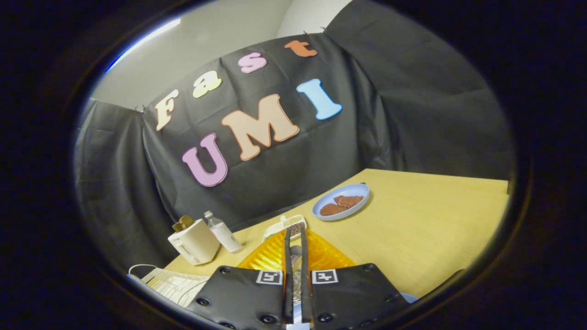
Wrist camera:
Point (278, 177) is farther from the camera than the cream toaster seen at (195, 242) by 45 centimeters.
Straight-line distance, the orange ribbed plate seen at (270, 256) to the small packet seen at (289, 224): 41 centimeters.
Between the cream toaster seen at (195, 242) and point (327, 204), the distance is 50 centimeters.
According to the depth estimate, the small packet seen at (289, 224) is 47 centimeters from the camera.
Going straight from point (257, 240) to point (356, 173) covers 61 centimeters.
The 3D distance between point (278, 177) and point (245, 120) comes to 42 centimeters.
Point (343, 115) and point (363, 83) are 32 centimeters apart.
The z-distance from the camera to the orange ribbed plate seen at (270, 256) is 9 centimeters.
